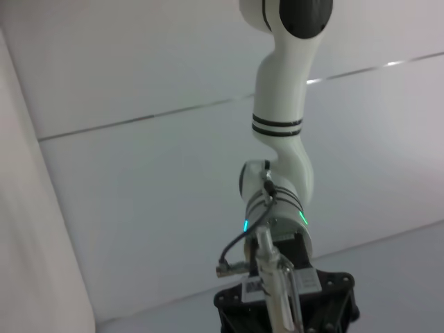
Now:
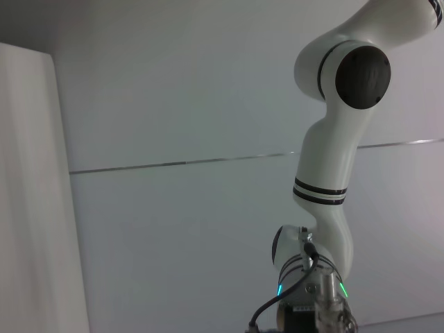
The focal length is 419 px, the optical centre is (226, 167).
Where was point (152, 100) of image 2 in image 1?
[110, 55]
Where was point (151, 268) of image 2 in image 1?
[136, 222]
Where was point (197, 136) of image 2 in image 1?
[162, 87]
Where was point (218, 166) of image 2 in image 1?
[187, 115]
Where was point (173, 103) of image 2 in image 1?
[132, 55]
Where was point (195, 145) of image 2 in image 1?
[161, 96]
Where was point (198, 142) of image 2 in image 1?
[164, 93]
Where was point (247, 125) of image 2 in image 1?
[211, 70]
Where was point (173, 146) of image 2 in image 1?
[139, 100]
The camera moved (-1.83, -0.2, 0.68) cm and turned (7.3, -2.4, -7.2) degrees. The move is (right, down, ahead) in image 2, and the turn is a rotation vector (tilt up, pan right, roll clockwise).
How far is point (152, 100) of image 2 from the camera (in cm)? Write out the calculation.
In image 1: (110, 55)
Lens distortion: small
Corrected for the turn = (110, 55) rotated by (-7.3, 2.4, 7.2) degrees = (143, 99)
Disparity in x = 143 - 152 = -9 px, too small to triangulate
Depth by eye ≈ 76.9 cm
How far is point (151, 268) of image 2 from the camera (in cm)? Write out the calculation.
In image 1: (136, 222)
Lens distortion: small
Corrected for the turn = (136, 222) rotated by (-7.3, 2.4, 7.2) degrees = (143, 266)
Disparity in x = 143 - 151 = -8 px, too small to triangulate
Depth by eye ≈ 83.3 cm
